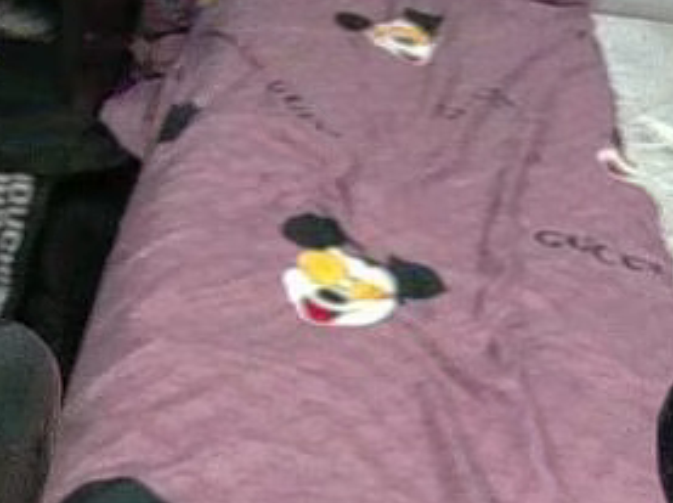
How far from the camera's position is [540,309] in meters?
0.708

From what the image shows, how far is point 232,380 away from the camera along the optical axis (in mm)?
607

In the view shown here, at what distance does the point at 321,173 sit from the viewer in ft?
2.721

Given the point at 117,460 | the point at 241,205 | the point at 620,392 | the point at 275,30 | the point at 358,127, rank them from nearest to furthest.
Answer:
the point at 117,460 → the point at 620,392 → the point at 241,205 → the point at 358,127 → the point at 275,30

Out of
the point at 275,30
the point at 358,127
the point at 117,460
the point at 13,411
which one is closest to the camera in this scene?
the point at 13,411

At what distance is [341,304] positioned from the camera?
692 millimetres

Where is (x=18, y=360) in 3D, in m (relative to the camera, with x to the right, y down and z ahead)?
(-0.030, 0.010, 0.091)

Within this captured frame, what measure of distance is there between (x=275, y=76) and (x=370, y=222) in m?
0.236

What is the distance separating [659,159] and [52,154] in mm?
614

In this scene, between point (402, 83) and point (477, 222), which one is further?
point (402, 83)

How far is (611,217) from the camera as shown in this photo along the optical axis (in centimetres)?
83.1

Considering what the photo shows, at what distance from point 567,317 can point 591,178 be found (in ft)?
0.688

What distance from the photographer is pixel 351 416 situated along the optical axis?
593 mm

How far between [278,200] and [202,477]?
30.7 cm

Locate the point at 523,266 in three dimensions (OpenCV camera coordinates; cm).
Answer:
(14.1, 1.2, 75.3)

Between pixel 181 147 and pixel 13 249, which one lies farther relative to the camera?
pixel 13 249

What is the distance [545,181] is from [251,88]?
0.926ft

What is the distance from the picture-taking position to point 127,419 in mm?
572

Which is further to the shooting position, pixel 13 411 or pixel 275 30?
pixel 275 30

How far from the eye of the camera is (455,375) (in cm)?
63.9

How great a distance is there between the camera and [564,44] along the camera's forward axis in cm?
112.2

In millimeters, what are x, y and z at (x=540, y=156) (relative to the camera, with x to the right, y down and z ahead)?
(180, -83, 894)

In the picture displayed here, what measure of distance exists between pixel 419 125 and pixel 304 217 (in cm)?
20.2
